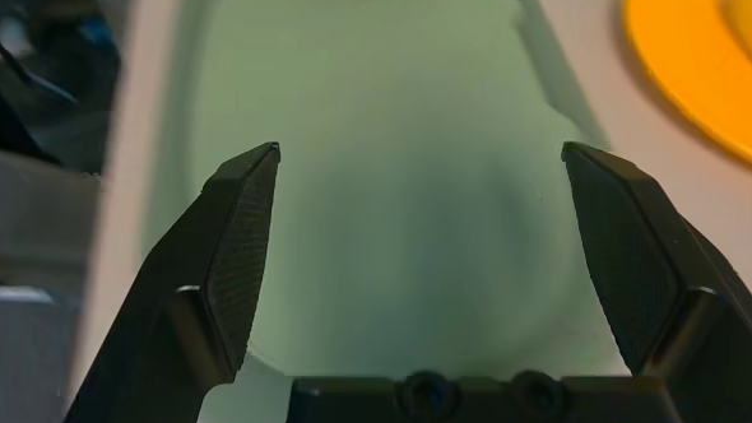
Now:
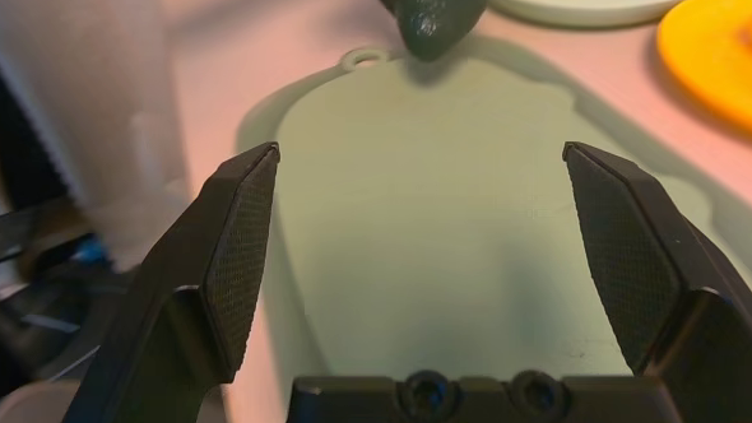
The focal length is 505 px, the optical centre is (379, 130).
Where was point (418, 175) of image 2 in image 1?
[330, 48]
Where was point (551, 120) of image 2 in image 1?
[481, 30]
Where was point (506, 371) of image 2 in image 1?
[317, 238]
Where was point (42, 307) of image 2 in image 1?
[46, 72]
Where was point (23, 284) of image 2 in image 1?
[30, 47]
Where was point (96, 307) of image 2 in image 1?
[95, 86]
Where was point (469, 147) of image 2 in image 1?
[390, 34]
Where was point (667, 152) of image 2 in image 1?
[570, 94]
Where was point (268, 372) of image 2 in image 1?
[128, 182]
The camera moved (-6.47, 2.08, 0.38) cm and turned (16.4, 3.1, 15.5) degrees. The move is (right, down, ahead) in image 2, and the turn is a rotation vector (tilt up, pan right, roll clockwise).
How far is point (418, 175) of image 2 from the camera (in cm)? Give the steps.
Match in image 1: (330, 48)
Lens distortion: small
Corrected for the turn = (330, 48) rotated by (-16.4, -3.1, -15.5) degrees = (302, 212)
Disparity in x = 302 - 418 = -116 px
Pixels from centre = 302 - 379 = -77 px
Depth = (focal length * move right - pixels from centre * move ahead) / disparity = (505 * (-6.47) - (-77) * 0.38) / (-116) = (-3267.35 - (-29.26)) / (-116) = -3238.09 / (-116) = 27.9 cm
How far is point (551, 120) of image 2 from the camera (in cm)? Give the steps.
Match in image 1: (481, 30)
Lens distortion: small
Corrected for the turn = (481, 30) rotated by (-16.4, -3.1, -15.5) degrees = (441, 155)
Disparity in x = 441 - 551 = -110 px
Pixels from centre = 441 - 379 = 62 px
Depth = (focal length * move right - pixels from centre * move ahead) / disparity = (505 * (-6.47) - 62 * 0.38) / (-110) = (-3267.35 - 23.56) / (-110) = -3290.91 / (-110) = 29.9 cm
